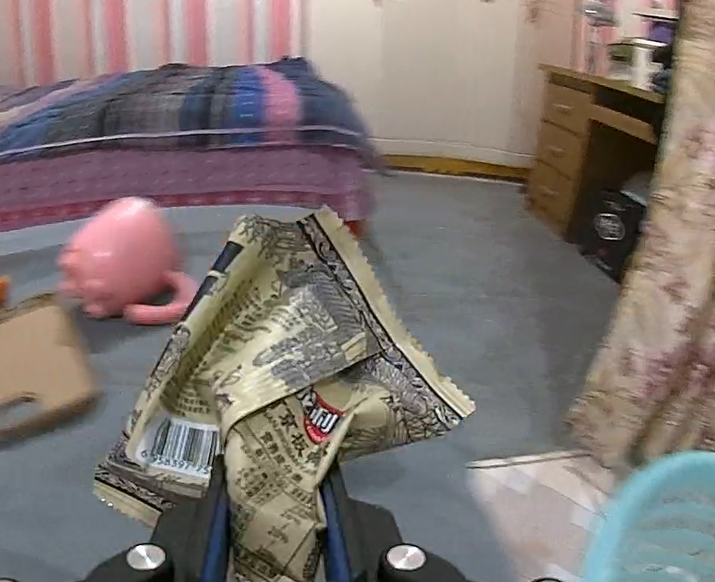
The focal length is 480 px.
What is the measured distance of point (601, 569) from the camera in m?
0.173

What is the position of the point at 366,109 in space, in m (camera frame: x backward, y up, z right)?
(-2.490, 0.979, 0.073)

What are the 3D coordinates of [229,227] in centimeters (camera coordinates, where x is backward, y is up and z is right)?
(-43.5, 6.1, -11.8)

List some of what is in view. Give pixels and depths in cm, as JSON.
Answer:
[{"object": "crumpled beige snack wrapper", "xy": [287, 368], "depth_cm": 11.9}]

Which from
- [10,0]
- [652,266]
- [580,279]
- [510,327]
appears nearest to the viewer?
[652,266]

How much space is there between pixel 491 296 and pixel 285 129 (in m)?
0.799

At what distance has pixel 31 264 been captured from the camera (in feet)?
1.162

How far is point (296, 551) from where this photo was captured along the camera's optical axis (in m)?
0.091

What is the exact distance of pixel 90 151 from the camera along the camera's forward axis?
105.7cm

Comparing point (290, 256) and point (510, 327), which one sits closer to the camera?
point (290, 256)

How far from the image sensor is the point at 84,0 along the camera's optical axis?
234.2 cm

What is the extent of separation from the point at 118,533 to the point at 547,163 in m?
2.281

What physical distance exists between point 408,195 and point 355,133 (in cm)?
113.0

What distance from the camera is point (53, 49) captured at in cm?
244.5

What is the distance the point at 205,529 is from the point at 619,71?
249.6cm

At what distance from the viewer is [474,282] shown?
1.549 metres

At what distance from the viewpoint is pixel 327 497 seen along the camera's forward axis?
0.313 ft

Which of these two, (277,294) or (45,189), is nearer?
(277,294)
